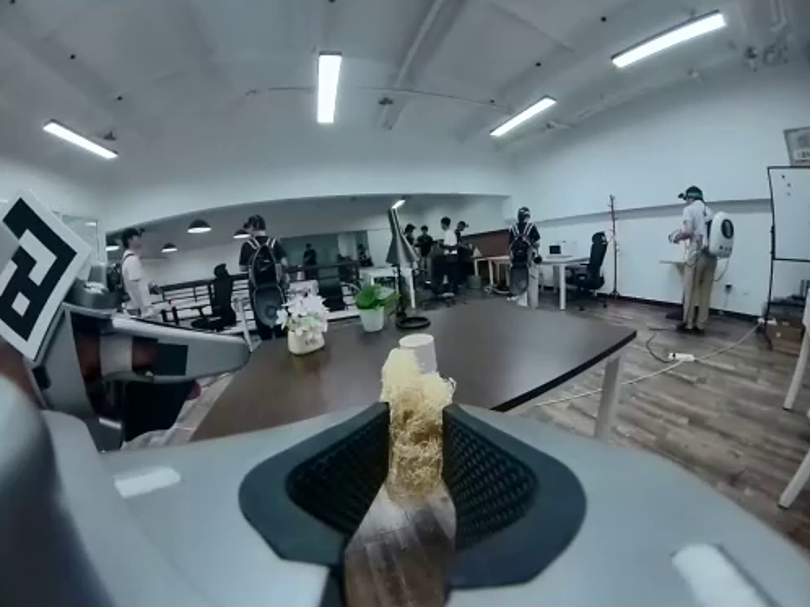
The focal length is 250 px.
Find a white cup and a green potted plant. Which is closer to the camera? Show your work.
White cup: at (418, 344), depth ≈ 55.2 cm
Green potted plant: at (376, 300), depth ≈ 96.0 cm
Depths: 55.2 < 96.0
Closer to the camera: white cup
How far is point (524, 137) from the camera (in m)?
4.197
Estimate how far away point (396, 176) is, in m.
4.042
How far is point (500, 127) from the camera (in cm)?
319.8
